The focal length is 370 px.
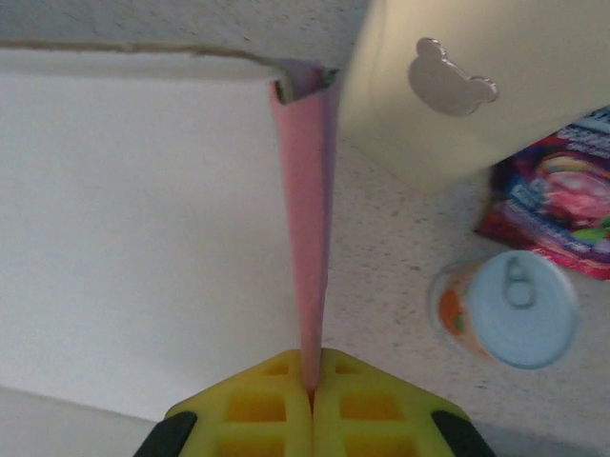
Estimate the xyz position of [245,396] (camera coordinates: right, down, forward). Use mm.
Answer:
(-12, 31, 71)

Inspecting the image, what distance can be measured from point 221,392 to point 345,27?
341 mm

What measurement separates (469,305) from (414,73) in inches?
5.64

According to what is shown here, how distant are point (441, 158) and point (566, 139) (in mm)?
129

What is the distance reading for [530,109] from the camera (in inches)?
6.91

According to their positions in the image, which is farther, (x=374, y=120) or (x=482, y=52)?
(x=374, y=120)

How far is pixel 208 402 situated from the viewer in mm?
67

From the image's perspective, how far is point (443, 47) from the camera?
6.86 inches

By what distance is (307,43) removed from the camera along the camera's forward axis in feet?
1.058

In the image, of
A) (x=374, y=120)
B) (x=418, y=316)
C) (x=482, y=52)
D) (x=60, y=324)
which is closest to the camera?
(x=60, y=324)

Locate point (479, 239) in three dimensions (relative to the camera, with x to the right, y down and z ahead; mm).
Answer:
(144, 6, 308)

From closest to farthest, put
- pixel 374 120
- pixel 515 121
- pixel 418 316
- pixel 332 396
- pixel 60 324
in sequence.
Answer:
pixel 332 396 → pixel 60 324 → pixel 515 121 → pixel 374 120 → pixel 418 316

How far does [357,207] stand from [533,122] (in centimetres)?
14.1

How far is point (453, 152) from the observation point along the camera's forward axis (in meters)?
0.237

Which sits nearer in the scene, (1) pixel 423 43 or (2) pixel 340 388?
(2) pixel 340 388

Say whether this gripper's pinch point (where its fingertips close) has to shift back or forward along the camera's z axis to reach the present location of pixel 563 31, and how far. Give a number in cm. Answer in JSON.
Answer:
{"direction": "forward", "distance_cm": 4.4}

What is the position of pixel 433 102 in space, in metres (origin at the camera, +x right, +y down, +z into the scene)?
(0.071, -0.073, 0.208)

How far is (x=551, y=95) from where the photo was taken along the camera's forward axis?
16.3cm

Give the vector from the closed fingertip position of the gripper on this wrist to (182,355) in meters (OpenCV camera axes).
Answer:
(-0.048, 0.012, 0.047)

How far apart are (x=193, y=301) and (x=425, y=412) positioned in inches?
3.74

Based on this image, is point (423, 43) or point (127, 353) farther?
point (423, 43)

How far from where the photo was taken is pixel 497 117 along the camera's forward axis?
0.627 ft

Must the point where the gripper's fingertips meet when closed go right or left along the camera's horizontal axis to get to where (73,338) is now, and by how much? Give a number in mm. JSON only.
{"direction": "left", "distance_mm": 89}

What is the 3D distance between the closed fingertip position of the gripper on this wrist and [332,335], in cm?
19.1

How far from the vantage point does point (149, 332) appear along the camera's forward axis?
13.8cm

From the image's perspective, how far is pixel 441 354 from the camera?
11.23 inches
